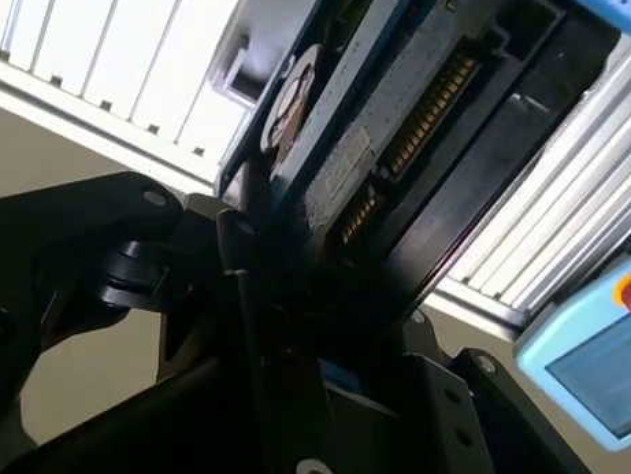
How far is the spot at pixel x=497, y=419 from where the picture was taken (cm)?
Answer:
Somewhere near 11.0 cm.
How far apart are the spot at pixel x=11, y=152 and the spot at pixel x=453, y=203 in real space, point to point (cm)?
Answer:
That's roughly 140.8 cm.
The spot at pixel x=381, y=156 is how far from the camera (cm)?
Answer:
Maybe 10.9 cm.
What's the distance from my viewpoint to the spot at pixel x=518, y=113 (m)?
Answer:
Depth: 0.095 m.
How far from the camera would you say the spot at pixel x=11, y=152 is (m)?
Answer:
1.268 m, roughly.
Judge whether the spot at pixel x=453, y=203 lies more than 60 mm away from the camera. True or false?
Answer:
True.
